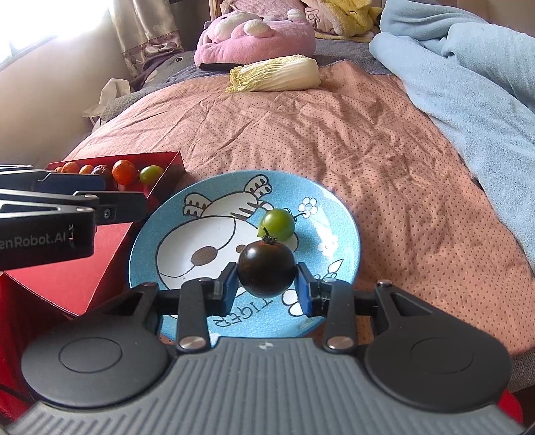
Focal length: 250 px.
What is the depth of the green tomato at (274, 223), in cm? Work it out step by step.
Real size ≈ 3.2 cm
Endpoints: (260, 221), (294, 227)
Size in pixels = √((294 − 260)² + (227 − 221)²) = 35 px
Distance = focal length × real size ÷ size in pixels = 250 × 3.2 ÷ 35 = 22.9 cm
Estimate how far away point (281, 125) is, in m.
0.372
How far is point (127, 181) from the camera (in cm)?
31.1
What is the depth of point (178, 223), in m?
0.257
